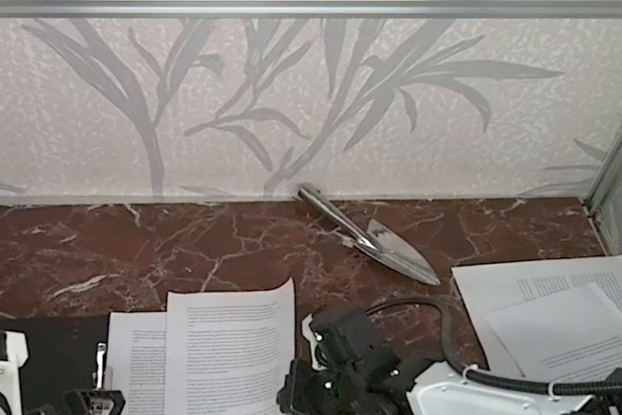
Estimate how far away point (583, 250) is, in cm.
117.5
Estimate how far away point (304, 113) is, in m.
1.141
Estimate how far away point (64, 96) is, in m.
1.104
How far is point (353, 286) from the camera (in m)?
1.123
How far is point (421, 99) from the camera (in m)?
1.125
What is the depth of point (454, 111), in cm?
114.6
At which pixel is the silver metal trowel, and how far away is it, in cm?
(372, 238), 117.7 cm
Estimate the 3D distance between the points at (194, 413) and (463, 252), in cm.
55.0
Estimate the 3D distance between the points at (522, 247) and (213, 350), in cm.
57.2
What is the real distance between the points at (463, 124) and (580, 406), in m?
0.735
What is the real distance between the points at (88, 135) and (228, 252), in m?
0.314
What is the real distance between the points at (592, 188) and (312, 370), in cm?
74.1
